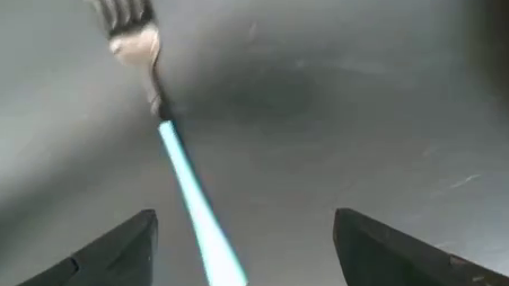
(1) Relative move from jaws to the blue-handled fork at 168,137?
Solution: Looks like 3.6 cm left, 0.1 cm up and 9.5 cm forward.
